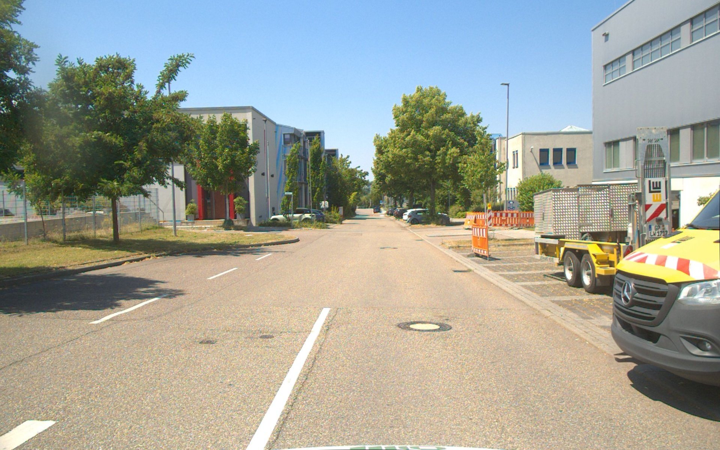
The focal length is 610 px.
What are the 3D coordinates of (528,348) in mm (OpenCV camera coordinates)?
(1963, 1467, 7315)

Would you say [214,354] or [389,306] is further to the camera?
[389,306]

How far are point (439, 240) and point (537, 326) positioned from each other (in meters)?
22.9

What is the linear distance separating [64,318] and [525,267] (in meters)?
11.9

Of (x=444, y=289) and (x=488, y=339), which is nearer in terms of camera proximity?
(x=488, y=339)

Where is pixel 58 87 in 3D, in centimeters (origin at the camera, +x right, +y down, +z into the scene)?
(-1067, -443, 2103)

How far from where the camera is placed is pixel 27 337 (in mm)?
7592

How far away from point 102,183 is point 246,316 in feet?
46.2

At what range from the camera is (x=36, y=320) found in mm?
8721

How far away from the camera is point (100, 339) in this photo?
757 centimetres

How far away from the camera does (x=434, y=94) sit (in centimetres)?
5285

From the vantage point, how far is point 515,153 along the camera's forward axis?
59.5m

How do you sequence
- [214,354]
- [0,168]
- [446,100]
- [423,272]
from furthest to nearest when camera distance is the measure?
[446,100] > [423,272] > [0,168] > [214,354]

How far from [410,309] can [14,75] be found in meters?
8.85

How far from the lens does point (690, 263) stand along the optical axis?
16.3 ft

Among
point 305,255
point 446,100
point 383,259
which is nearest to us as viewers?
point 383,259

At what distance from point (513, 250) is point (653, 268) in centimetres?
1821

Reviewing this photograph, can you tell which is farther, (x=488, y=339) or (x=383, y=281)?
(x=383, y=281)

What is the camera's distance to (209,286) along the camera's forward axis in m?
13.1

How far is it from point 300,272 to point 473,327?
8176mm

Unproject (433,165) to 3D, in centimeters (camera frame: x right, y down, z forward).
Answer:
(569, -445, 5108)

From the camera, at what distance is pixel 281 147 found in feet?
239

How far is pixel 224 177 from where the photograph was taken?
45.4 m
